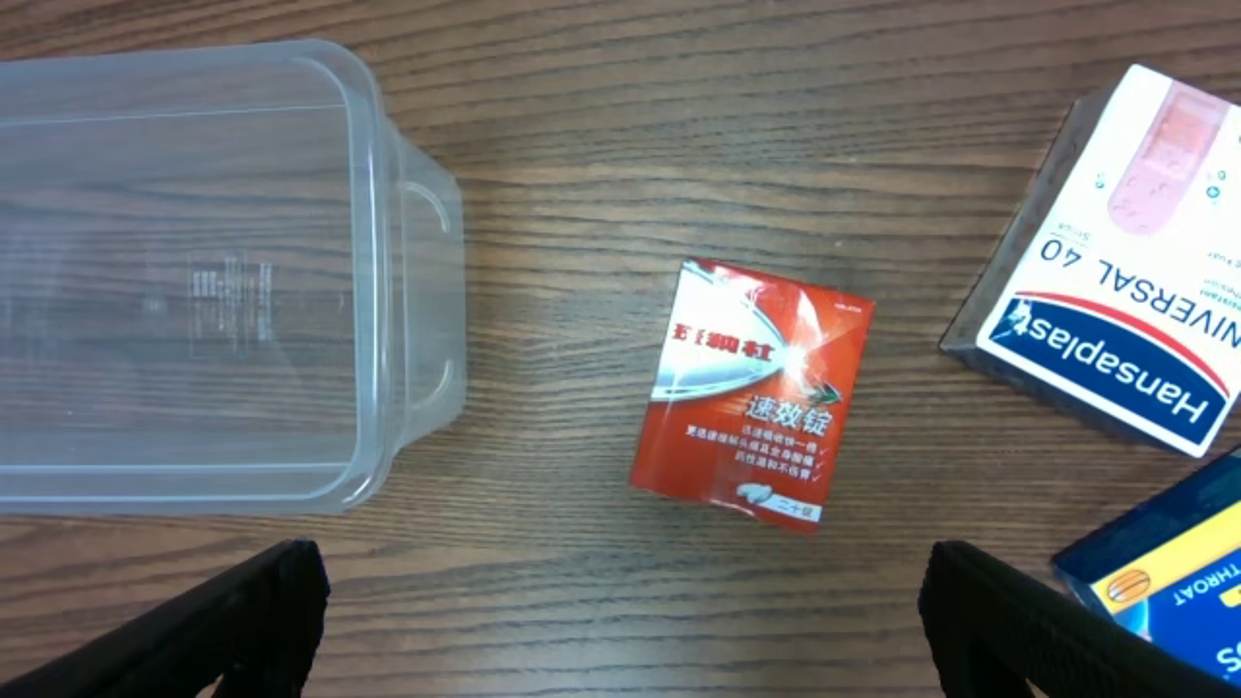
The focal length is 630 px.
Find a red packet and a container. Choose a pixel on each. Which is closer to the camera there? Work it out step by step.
Red packet: pixel (751, 396), depth ≈ 22.6 cm
Container: pixel (235, 268), depth ≈ 28.6 cm
Compare the depths: 22.6 < 28.6
Closer to the camera: red packet
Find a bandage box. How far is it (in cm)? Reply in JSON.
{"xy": [1096, 320], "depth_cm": 20.6}
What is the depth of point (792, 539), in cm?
25.8
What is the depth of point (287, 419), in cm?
28.4
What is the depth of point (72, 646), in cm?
30.0
